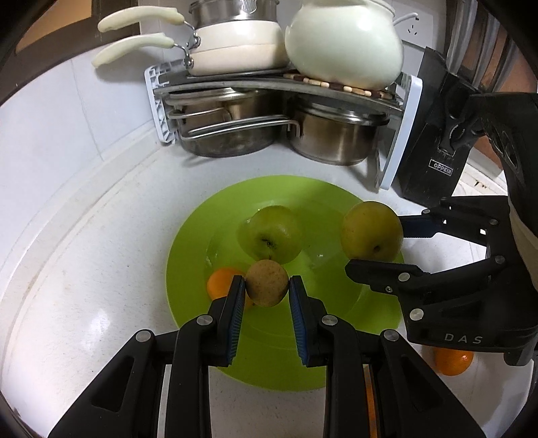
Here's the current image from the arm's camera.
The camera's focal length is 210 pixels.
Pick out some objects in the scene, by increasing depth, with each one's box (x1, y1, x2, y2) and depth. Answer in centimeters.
1. green apple: [341, 201, 403, 262]; 12.3 cm
2. green plate: [166, 176, 401, 391]; 12.7 cm
3. orange fruit: [206, 267, 253, 309]; 14.4 cm
4. green apple: [238, 206, 302, 264]; 15.9 cm
5. stainless steel pot: [165, 88, 298, 157]; 25.0 cm
6. stainless steel pot: [288, 95, 389, 165]; 26.1 cm

